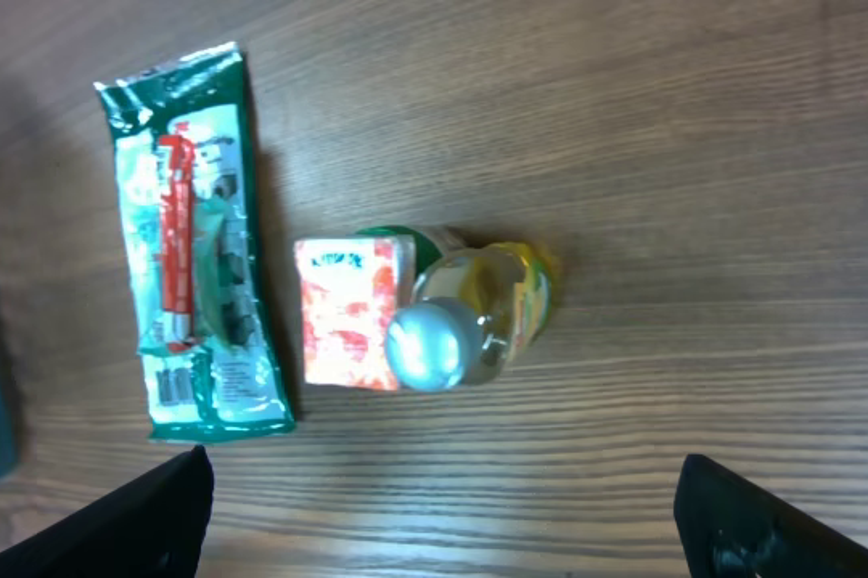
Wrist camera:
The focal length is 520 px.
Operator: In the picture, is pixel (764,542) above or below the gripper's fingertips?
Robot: Below
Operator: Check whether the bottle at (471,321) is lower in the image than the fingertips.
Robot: No
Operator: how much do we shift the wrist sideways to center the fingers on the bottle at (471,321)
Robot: Right: 0.010 meters
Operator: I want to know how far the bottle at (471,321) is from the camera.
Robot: Roughly 0.188 meters
